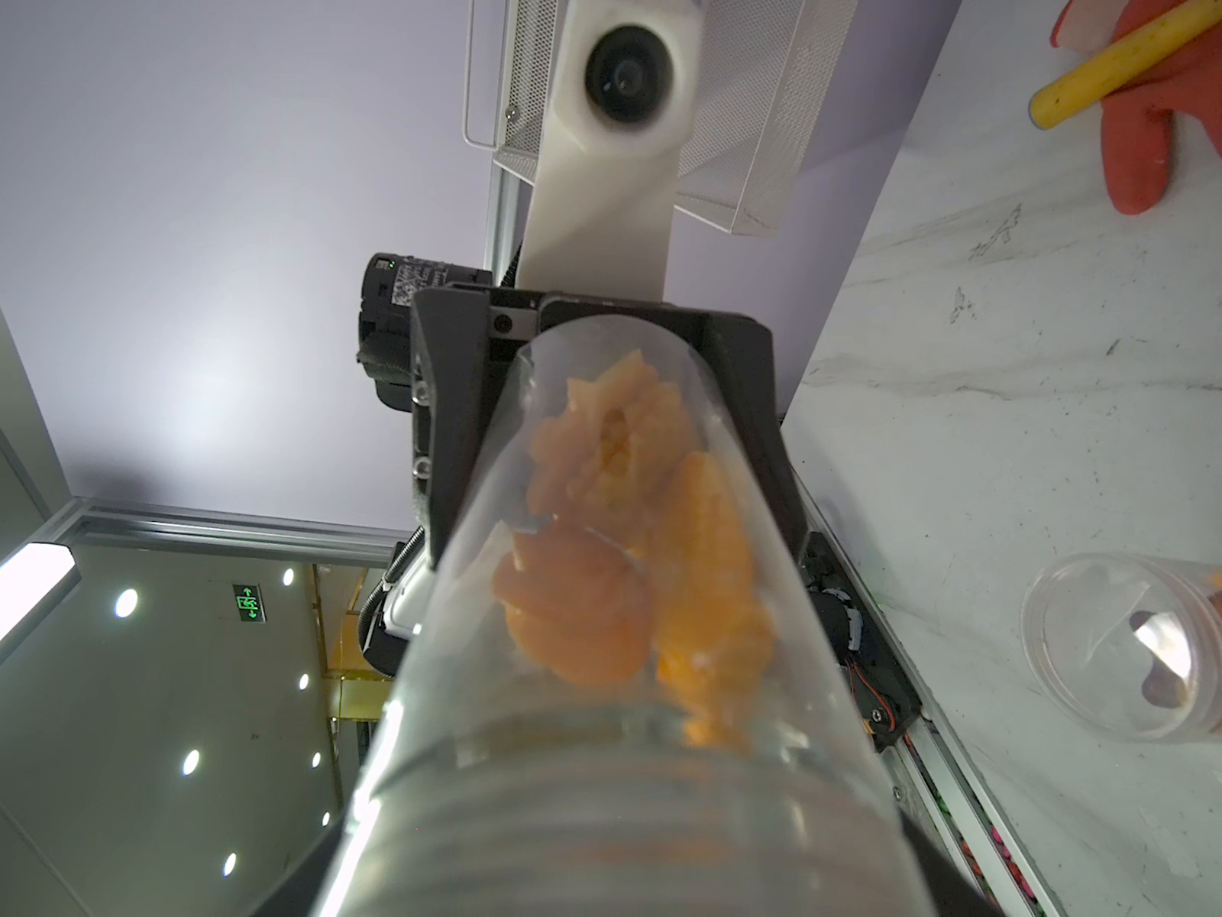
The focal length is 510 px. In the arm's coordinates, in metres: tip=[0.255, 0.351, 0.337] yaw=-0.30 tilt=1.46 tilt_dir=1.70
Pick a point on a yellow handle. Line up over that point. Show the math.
Yellow handle: pixel (1150, 43)
Spot straight below the gripper: right of the image
Offset right in the image ~ 0.086 m (as if seen from straight overhead; perspective puts the point's pixel left of the landing spot)
Offset up in the image ~ 0.332 m
Image right, in the arm's axes = (cos(yaw), sin(yaw)) = (cos(-0.30), sin(-0.30)) = (0.955, -0.296)
Image up, in the arm's axes = (-sin(yaw), cos(yaw)) = (0.296, 0.955)
Move = offset right * image right + offset up * image up = 0.086 * (0.955, -0.296) + 0.332 * (0.296, 0.955) = (0.180, 0.292) m
Target = tip + move = (0.255, 0.351) + (0.180, 0.292) = (0.435, 0.643) m
Length of the move = sqrt(0.180**2 + 0.292**2) = 0.343 m
Lined up to begin with (within 0.02 m)? 0.343 >= 0.02, so no
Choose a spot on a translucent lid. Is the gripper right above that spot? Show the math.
Translucent lid: pixel (1124, 638)
Spot straight below the gripper: right of the image
Offset right in the image ~ -0.034 m
Offset up in the image ~ 0.049 m
Image right, in the arm's axes = (cos(yaw), sin(yaw)) = (cos(-0.30), sin(-0.30)) = (0.955, -0.296)
Image up, in the arm's axes = (-sin(yaw), cos(yaw)) = (0.296, 0.955)
Move = offset right * image right + offset up * image up = -0.034 * (0.955, -0.296) + 0.049 * (0.296, 0.955) = (-0.018, 0.057) m
Target = tip + move = (0.255, 0.351) + (-0.018, 0.057) = (0.237, 0.408) m
Length of the move = sqrt((-0.018)**2 + 0.057**2) = 0.060 m
Lined up (within 0.02 m)? 0.060 >= 0.02, so no
